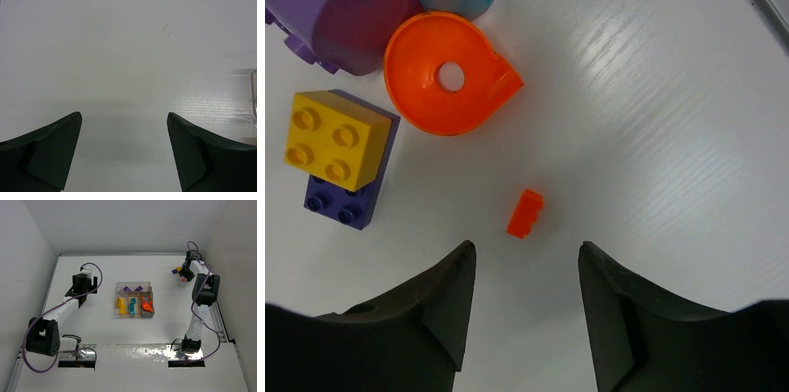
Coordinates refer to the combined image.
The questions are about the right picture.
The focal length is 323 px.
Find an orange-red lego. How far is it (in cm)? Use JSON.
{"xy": [525, 213], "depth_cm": 16.3}
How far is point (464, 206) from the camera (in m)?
0.167
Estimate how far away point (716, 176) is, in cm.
15.5
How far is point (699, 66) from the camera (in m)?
0.138
